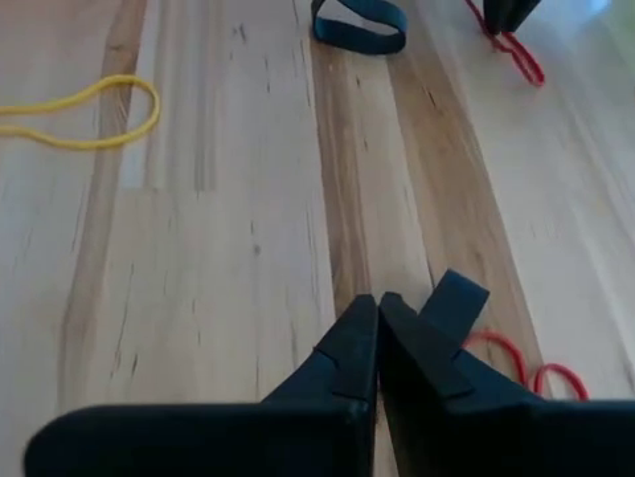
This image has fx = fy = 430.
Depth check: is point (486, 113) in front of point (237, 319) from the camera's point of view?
no

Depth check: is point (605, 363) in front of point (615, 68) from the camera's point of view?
yes

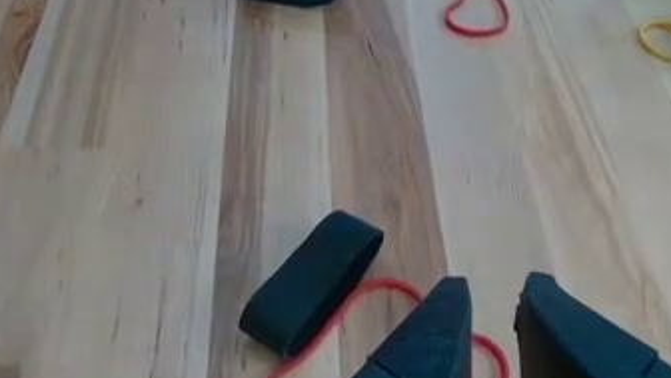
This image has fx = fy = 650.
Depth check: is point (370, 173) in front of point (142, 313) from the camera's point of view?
no

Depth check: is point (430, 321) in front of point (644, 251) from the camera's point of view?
yes

